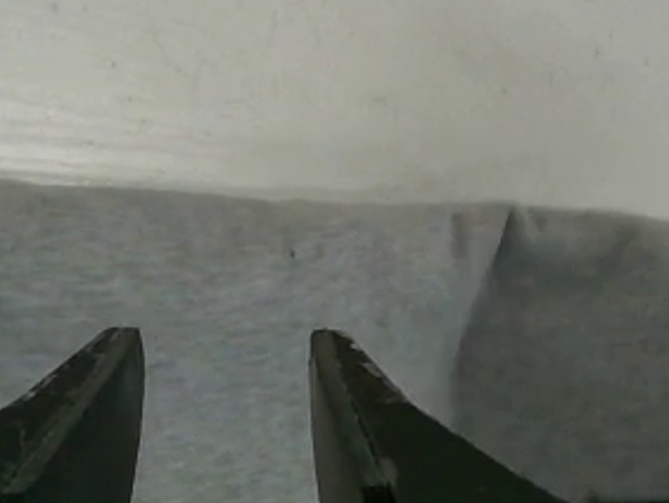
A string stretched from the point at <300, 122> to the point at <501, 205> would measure 0.102 m.
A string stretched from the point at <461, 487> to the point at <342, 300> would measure 0.223 m.
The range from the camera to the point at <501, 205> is 0.379 m.
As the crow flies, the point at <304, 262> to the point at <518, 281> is 0.094 m.
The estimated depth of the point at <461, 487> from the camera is 0.084 m.
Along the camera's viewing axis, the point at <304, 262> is 0.298 m out.
